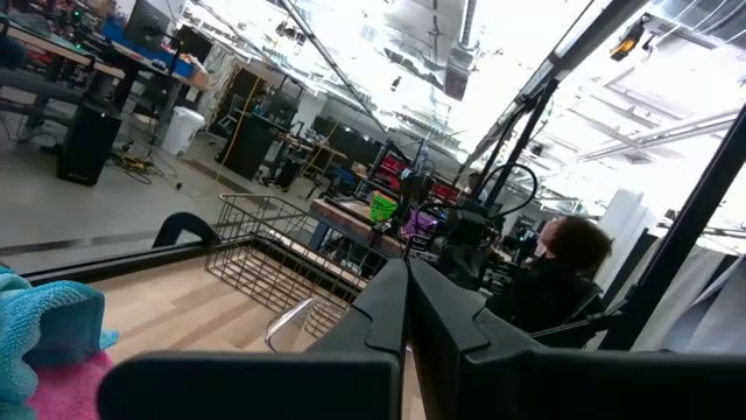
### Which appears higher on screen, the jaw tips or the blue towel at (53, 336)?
The jaw tips

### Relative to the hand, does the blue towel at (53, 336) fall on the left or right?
Left

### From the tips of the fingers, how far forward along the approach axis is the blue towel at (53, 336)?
117 millimeters

